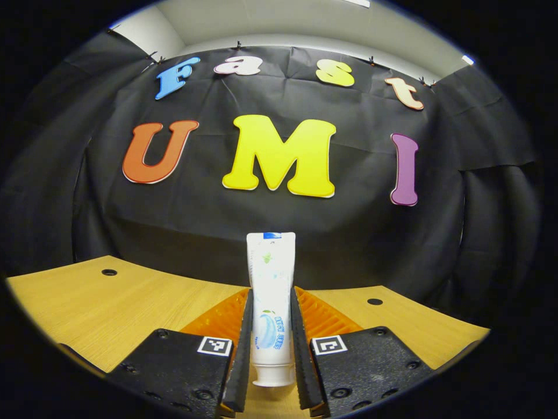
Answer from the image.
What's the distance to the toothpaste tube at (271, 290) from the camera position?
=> approximately 0.118 m
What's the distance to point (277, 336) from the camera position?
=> approximately 0.094 m
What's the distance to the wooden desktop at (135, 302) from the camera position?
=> approximately 0.262 m
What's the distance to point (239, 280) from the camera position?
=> approximately 0.541 m
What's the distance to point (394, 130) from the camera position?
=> approximately 0.580 m
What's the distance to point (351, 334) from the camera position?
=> approximately 0.061 m
